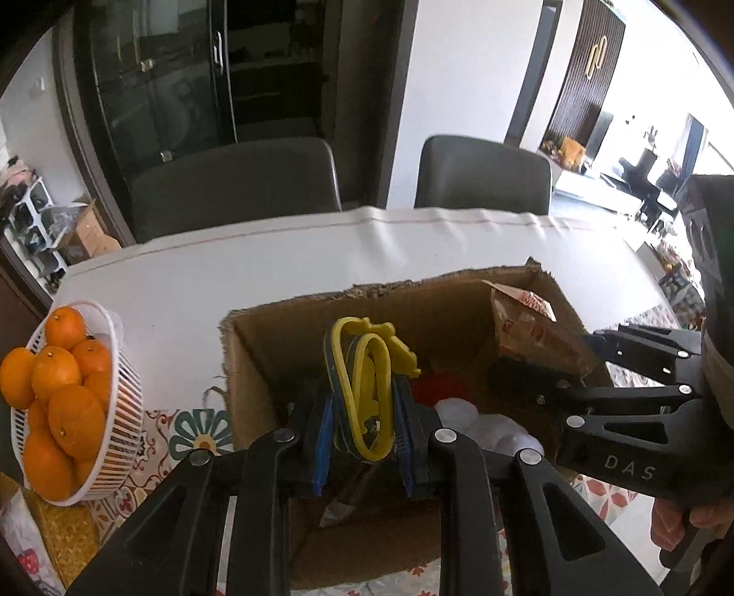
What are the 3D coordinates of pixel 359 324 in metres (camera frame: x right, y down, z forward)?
(-0.002, 0.006, 0.120)

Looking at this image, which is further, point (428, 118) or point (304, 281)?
point (428, 118)

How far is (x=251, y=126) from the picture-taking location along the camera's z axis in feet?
7.56

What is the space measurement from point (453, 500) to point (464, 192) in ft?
1.83

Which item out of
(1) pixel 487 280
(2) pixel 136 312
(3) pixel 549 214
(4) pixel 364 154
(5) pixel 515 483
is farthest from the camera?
(4) pixel 364 154

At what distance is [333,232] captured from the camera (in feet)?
1.35

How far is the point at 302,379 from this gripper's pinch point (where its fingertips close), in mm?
110

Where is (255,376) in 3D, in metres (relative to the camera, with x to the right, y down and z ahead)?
(-0.072, 0.043, 0.175)

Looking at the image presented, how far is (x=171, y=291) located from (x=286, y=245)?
0.18 meters

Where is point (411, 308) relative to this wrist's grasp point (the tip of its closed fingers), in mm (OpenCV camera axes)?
(32, -37, 56)

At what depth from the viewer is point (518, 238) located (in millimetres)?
455

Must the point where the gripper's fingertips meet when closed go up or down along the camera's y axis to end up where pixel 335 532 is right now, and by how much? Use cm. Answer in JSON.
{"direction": "down", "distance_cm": 13.2}

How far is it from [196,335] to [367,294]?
0.806 ft

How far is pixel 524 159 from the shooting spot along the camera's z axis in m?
0.49

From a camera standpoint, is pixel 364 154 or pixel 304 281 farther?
pixel 364 154

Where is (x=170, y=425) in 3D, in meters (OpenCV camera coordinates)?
(-0.207, 0.122, 0.233)

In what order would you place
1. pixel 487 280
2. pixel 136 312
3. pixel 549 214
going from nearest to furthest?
pixel 487 280
pixel 136 312
pixel 549 214

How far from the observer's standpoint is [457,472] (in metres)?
0.06

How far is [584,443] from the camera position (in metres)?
0.06

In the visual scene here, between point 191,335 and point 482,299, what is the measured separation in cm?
31.5

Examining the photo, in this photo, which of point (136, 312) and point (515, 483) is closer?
point (515, 483)

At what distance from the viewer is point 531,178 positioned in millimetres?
514

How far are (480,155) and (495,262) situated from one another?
0.25 m

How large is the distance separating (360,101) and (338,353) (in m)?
1.43

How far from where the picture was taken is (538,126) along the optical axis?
6.012 feet

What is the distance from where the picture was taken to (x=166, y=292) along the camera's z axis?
32.6 centimetres

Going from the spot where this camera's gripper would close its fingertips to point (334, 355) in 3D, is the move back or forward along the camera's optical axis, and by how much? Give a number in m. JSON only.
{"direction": "back", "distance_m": 0.023}
